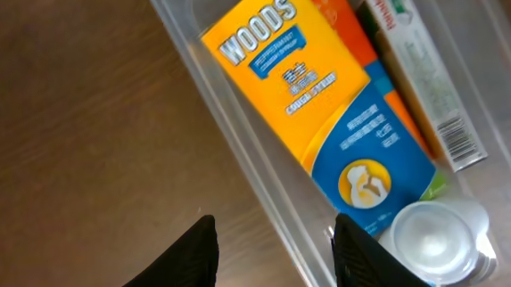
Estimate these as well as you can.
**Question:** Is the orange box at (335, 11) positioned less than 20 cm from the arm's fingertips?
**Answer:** yes

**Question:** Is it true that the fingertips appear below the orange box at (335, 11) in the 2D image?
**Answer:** yes

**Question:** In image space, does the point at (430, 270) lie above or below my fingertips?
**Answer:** below

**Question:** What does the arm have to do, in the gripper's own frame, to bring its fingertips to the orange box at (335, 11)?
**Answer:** 3.6 cm to the right, then 5.8 cm up, then 12.3 cm forward

